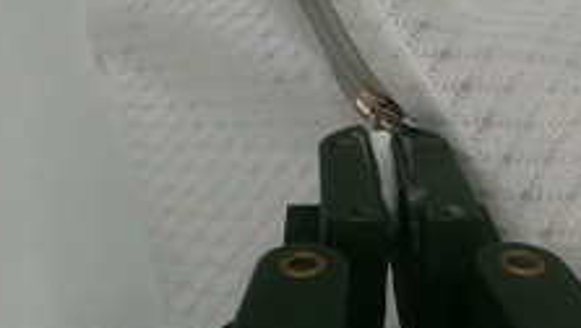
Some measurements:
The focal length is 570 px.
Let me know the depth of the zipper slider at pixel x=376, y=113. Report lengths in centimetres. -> 10.7 cm
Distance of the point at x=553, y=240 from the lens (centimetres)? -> 9.7 cm
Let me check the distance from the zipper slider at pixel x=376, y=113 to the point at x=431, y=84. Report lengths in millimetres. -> 13 mm
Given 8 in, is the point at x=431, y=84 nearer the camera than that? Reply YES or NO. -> YES
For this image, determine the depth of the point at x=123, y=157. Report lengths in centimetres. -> 16.7 cm
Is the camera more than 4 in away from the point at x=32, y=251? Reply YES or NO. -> YES
